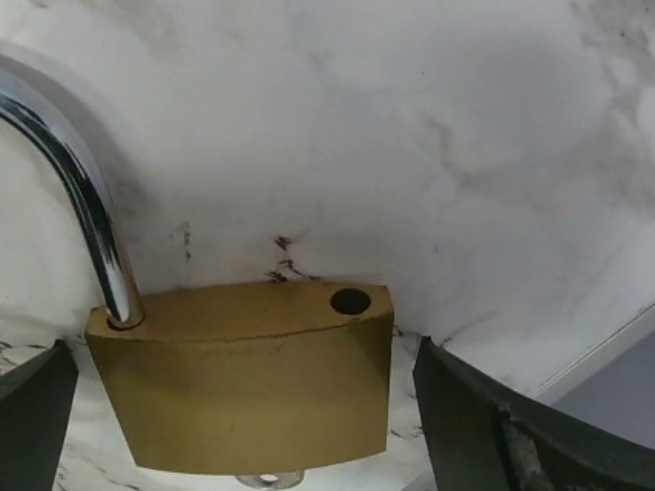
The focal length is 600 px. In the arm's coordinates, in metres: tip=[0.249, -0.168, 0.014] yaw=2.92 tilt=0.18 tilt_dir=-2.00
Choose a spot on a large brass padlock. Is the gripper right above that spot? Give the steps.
Large brass padlock: at (240, 378)
Going straight down, the gripper lands at: (241, 360)
Gap right in the image ≈ -0.001 m
Gap up in the image ≈ 0.010 m (measured in the arm's xy plane; from this camera angle, the point appears below the landing spot)
Image right, in the arm's axes = (cos(yaw), sin(yaw)) = (cos(2.92), sin(2.92)) = (-0.976, 0.220)
Image up, in the arm's axes = (-sin(yaw), cos(yaw)) = (-0.220, -0.976)
Move = gap right × image right + gap up × image up = -0.001 × (-0.976, 0.220) + 0.010 × (-0.220, -0.976) = (-0.001, -0.010) m
Goal = tip + move = (0.249, -0.168) + (-0.001, -0.010) = (0.248, -0.178) m
Distance to move = √((-0.001)² + (-0.010)²) = 0.010 m
Lined up (within 0.02 m)? 0.010 < 0.02, so yes
